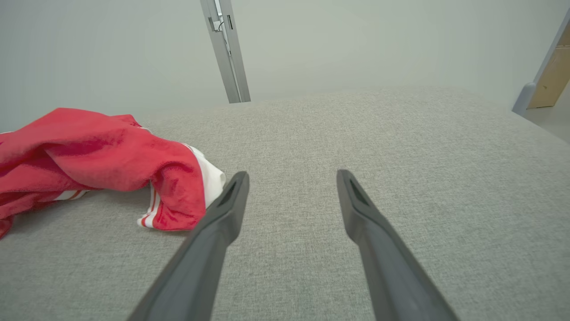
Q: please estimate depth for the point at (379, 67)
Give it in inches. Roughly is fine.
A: Around 27in.
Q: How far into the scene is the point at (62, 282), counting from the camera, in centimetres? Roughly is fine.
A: 17cm, roughly.
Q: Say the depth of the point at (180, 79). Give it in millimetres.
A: I'd say 707mm.
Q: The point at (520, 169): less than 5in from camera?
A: no
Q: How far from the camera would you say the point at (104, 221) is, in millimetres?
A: I'd estimate 216mm.
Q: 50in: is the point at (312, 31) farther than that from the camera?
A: no
